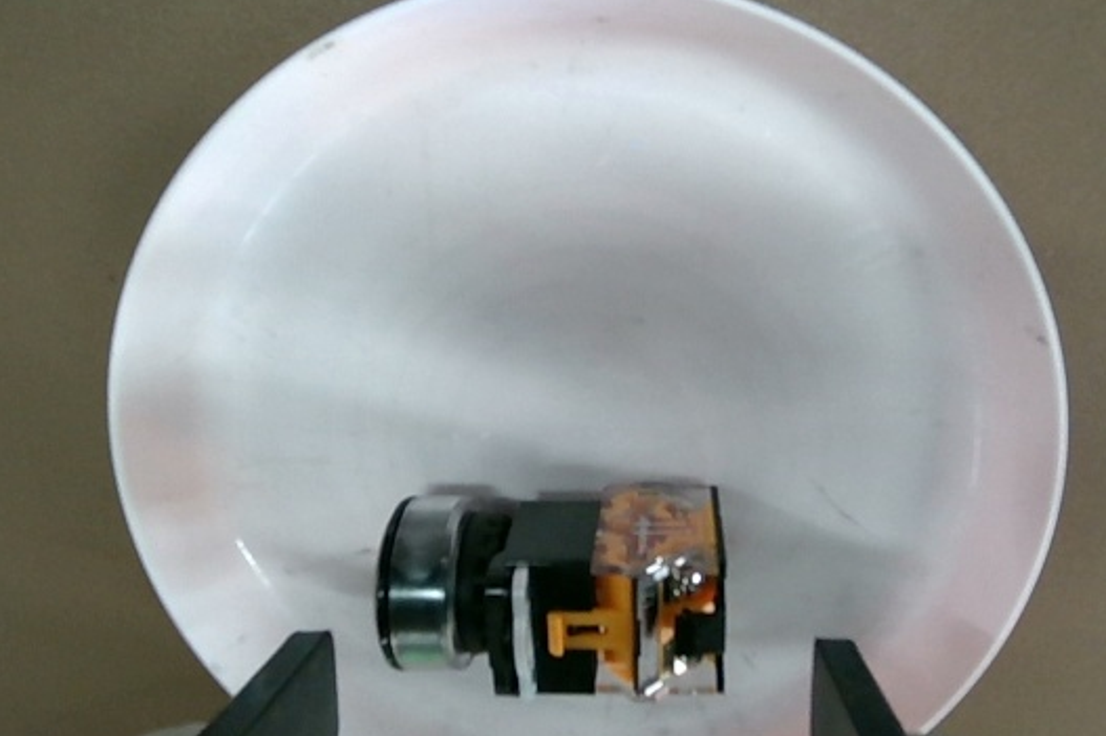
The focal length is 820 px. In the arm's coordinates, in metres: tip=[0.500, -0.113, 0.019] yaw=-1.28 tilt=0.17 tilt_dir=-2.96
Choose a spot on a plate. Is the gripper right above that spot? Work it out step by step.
Plate: pixel (567, 231)
Going straight down, the gripper lands at: (581, 657)
Gap right in the image ~ -0.001 m
Gap up in the image ~ 0.083 m
Image right, in the arm's axes = (cos(yaw), sin(yaw)) = (cos(-1.28), sin(-1.28)) = (0.287, -0.958)
Image up, in the arm's axes = (-sin(yaw), cos(yaw)) = (0.958, 0.287)
Move = gap right * image right + gap up * image up = -0.001 * (0.287, -0.958) + 0.083 * (0.958, 0.287) = (0.079, 0.025) m
Target = tip + move = (0.500, -0.113) + (0.079, 0.025) = (0.579, -0.088) m
Distance to move = sqrt(0.079**2 + 0.025**2) = 0.083 m
Lined up (within 0.02 m)? 0.083 >= 0.02, so no
